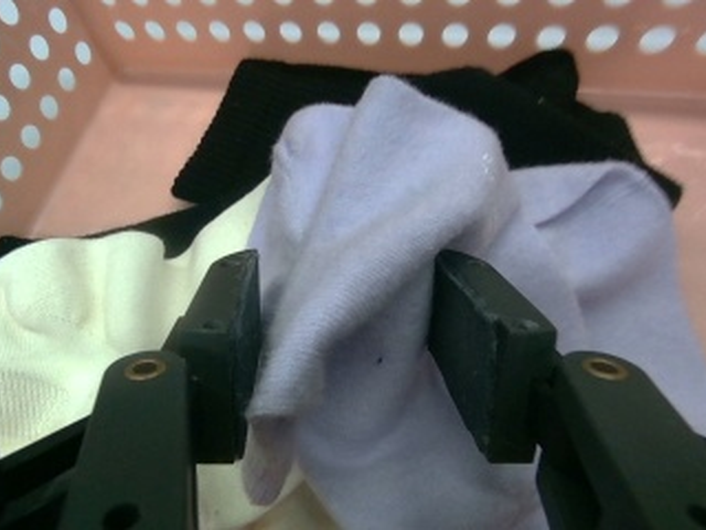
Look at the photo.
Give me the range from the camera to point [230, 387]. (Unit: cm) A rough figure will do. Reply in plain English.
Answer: Point [230, 387] lies at roughly 7 cm from the camera.
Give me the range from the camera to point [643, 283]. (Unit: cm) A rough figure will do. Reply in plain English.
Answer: Point [643, 283] lies at roughly 13 cm from the camera.
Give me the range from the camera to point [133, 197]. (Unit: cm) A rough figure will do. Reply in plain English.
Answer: Point [133, 197] lies at roughly 18 cm from the camera.
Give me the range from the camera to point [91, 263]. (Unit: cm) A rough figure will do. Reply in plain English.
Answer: Point [91, 263] lies at roughly 12 cm from the camera.
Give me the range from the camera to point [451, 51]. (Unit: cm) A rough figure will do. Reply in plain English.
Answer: Point [451, 51] lies at roughly 17 cm from the camera.
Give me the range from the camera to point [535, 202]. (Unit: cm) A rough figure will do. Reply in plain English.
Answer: Point [535, 202] lies at roughly 10 cm from the camera.
